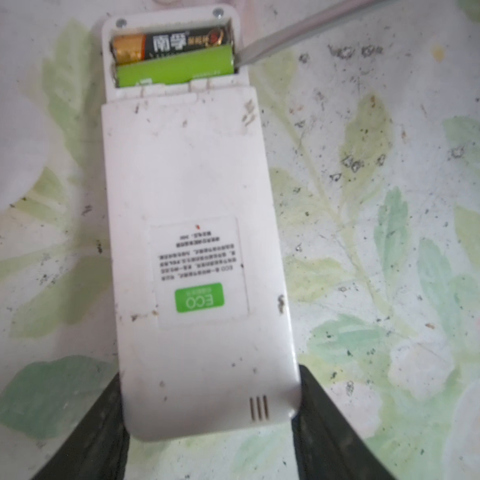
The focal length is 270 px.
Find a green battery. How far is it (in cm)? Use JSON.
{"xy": [210, 62], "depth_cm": 9.9}
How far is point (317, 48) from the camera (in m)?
0.130
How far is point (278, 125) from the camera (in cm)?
12.6
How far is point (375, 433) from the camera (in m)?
0.142
